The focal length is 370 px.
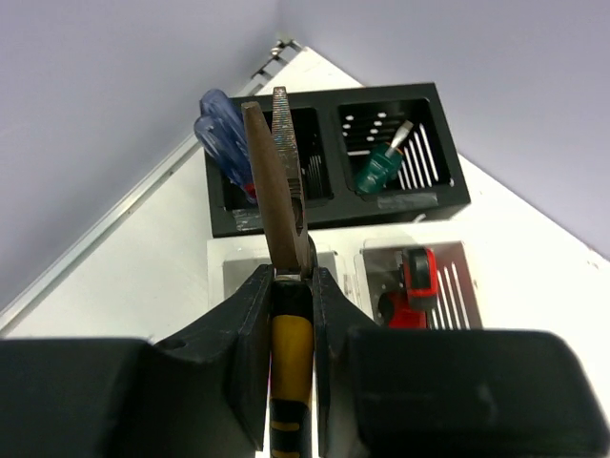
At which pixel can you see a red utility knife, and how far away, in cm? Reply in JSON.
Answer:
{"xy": [412, 286], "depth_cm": 20.8}

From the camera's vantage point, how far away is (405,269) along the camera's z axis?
0.697ft

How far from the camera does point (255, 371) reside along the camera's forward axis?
0.089 metres

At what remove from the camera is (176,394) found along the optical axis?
47 mm

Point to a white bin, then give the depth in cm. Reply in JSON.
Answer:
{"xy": [459, 277], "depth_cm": 26.5}

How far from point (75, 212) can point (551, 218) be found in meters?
0.515

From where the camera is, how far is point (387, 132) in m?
0.340

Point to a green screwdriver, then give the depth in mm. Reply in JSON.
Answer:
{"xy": [376, 170], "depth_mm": 315}

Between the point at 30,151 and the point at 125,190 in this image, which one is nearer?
the point at 30,151

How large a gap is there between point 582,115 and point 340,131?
0.717 ft

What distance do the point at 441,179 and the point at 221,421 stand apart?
269 mm

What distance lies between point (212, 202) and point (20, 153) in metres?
0.165

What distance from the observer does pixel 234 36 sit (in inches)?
16.08

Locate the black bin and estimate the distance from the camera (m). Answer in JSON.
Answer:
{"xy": [329, 153], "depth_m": 0.272}

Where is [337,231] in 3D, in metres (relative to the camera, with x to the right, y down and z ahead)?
(0.021, -0.002, 0.257)

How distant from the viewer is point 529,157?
382mm

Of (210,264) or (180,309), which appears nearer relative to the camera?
(210,264)

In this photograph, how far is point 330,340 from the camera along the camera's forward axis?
0.076 m

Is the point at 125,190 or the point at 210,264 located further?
the point at 125,190

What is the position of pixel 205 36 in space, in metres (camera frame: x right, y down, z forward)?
(-0.103, -0.198, 0.371)

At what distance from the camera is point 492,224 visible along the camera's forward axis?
41.4 centimetres
